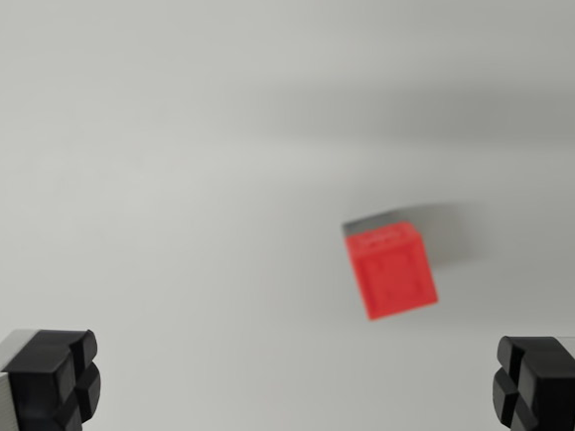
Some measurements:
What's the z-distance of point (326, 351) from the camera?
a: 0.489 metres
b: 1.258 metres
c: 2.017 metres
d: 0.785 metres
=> a
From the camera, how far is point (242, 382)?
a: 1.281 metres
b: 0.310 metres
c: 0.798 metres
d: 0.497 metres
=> d
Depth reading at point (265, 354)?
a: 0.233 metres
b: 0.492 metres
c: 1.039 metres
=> b
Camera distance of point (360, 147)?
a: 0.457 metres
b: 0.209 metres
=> a
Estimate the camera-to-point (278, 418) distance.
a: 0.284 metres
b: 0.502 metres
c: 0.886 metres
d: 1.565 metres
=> b
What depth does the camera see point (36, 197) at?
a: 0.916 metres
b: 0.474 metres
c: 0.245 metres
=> b
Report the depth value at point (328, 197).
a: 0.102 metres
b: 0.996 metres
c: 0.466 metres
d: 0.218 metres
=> c
